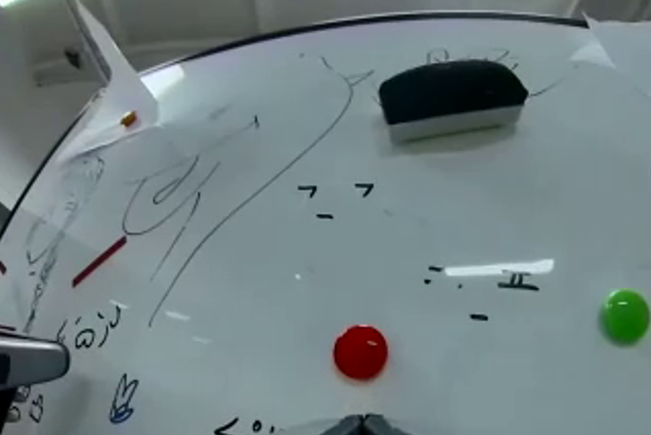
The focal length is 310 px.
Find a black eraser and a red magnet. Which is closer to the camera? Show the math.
Black eraser: at (462, 94), depth ≈ 21.6 cm
Red magnet: at (362, 348), depth ≈ 16.9 cm
Depths: 16.9 < 21.6
Answer: red magnet
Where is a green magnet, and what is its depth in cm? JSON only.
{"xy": [625, 315], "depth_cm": 14.4}
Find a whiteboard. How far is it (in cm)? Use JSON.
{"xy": [198, 258], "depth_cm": 22.3}
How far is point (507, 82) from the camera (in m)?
0.209
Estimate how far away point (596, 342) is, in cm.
14.7
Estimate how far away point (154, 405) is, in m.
0.172
